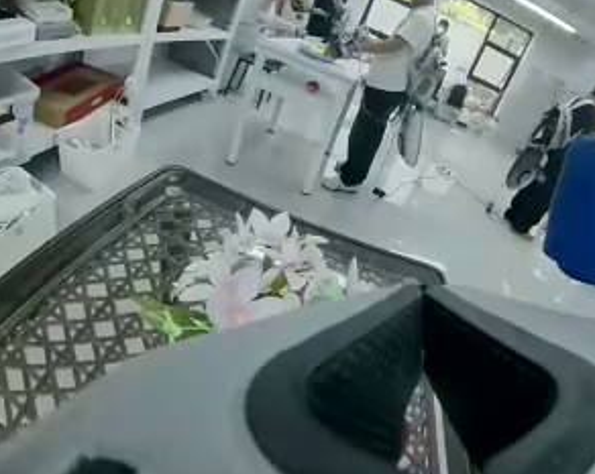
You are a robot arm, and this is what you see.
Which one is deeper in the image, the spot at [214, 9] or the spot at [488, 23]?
The spot at [488, 23]
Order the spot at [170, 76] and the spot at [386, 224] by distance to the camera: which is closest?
The spot at [386, 224]
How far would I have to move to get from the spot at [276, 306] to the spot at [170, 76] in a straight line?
8.5 ft
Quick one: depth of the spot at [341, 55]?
5.2 ft
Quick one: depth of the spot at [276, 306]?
0.9 ft
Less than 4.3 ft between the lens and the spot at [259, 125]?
No
